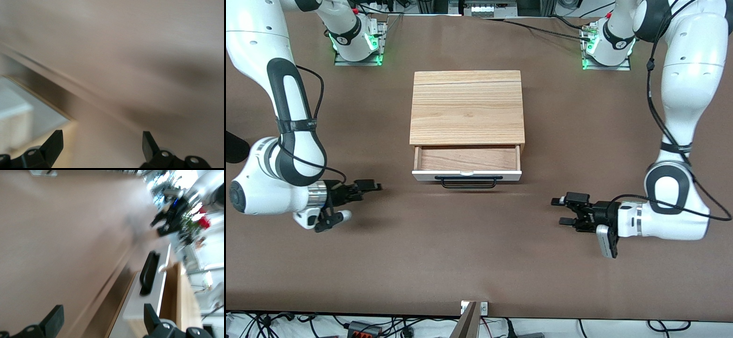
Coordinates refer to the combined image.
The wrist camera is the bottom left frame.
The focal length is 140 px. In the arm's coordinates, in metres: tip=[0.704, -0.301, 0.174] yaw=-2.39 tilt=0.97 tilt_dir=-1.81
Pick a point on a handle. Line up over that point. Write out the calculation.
Handle: at (148, 273)
Where the gripper would land: (39, 308)
Offset right in the picture ≈ 0.198 m
Offset up in the picture ≈ 0.085 m
Picture right, in the arm's axes = (cos(yaw), sin(yaw)) = (cos(-2.39), sin(-2.39)) = (-0.731, -0.683)
Picture up, in the arm's axes = (-sin(yaw), cos(yaw)) = (0.683, -0.731)
Move = offset right × picture right + offset up × picture up = 0.198 × (-0.731, -0.683) + 0.085 × (0.683, -0.731) = (-0.087, -0.197) m
Goal = tip + move = (0.704, -0.301) + (-0.087, -0.197) = (0.617, -0.498) m
Distance to move = √((-0.087)² + (-0.197)²) = 0.215 m
Already lined up (within 0.02 m)? 0.215 ≥ 0.02, so no
